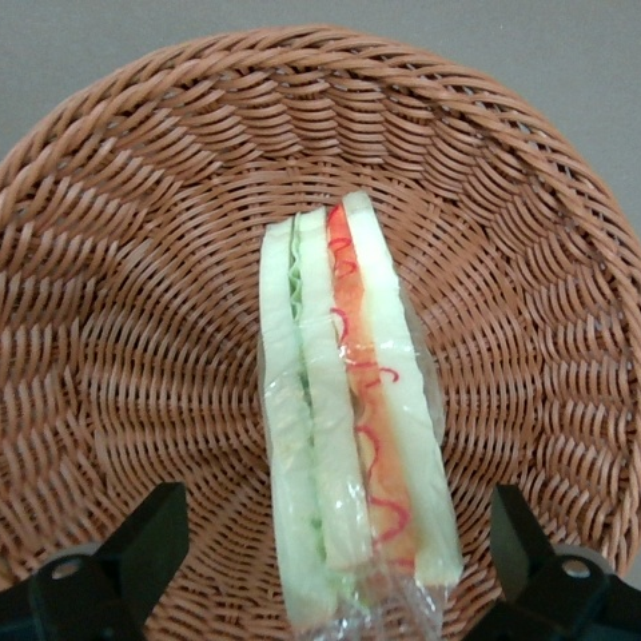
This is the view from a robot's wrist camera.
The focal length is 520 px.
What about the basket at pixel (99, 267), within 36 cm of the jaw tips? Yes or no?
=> Yes.
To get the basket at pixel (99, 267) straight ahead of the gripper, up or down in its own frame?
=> up
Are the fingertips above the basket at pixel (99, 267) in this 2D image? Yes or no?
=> No.
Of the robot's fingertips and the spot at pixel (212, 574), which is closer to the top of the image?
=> The robot's fingertips.
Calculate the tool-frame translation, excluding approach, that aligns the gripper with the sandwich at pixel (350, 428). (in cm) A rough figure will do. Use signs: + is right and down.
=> [+0, -3]
